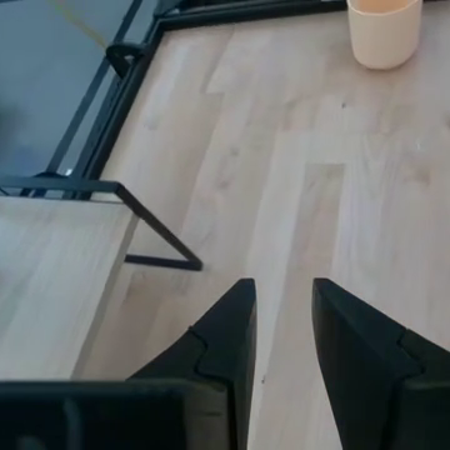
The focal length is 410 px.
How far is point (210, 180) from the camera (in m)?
0.53
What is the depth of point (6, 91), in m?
2.39
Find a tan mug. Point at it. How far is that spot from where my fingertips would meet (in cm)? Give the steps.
Where the fingertips would meet: pixel (285, 299), depth ~ 11.0 cm
Tan mug: pixel (383, 19), depth ~ 46.0 cm
Ahead = object depth - fingertip depth = 46.0 - 11.0 = 35.0 cm
Right of the fingertips ~ 14.5 cm
Down from the fingertips ~ -25.8 cm
Distance = sqrt(ahead**2 + right**2 + down**2) = sqrt(35.0**2 + 14.5**2 + (-25.8)**2) = 45.8 cm
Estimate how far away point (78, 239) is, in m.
0.35
